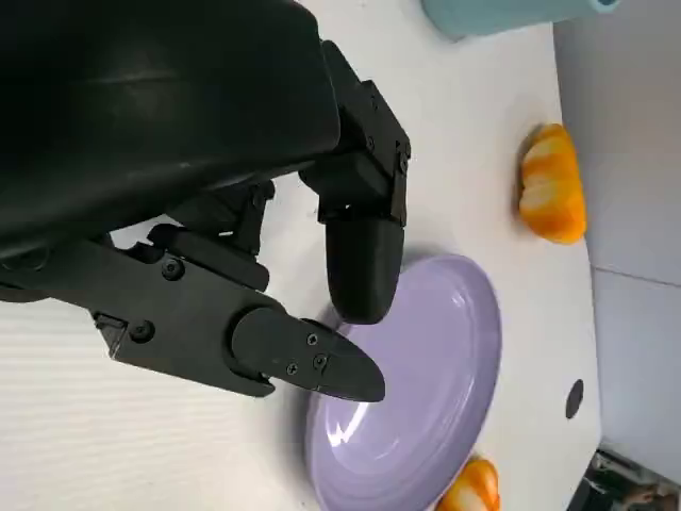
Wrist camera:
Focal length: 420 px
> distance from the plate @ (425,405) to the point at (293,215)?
199 mm
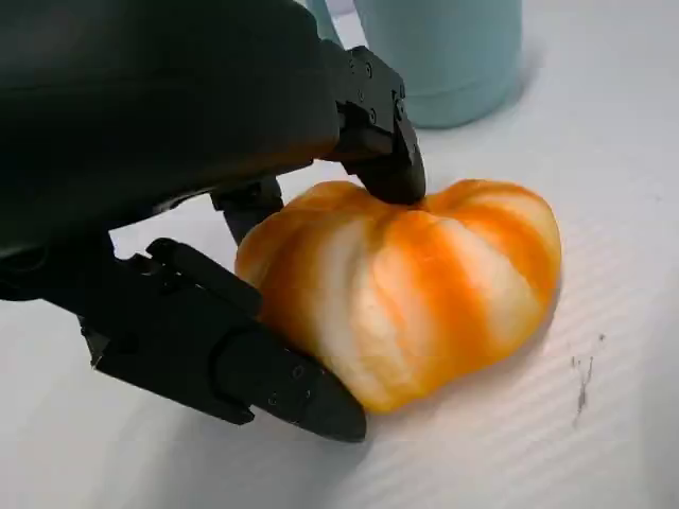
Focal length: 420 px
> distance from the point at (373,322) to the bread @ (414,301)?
12 mm
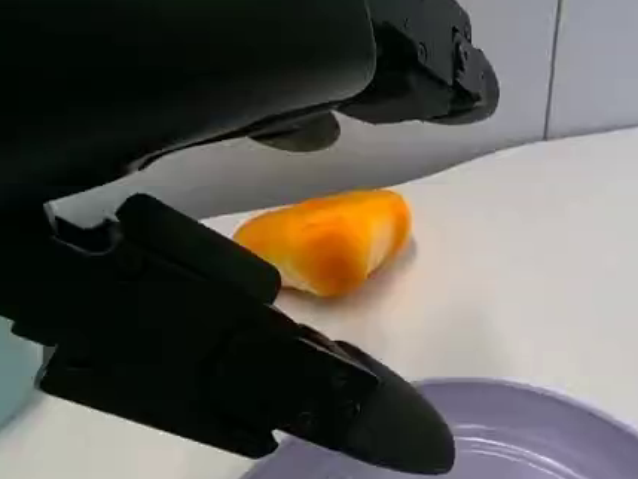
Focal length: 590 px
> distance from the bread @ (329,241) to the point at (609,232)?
180 mm
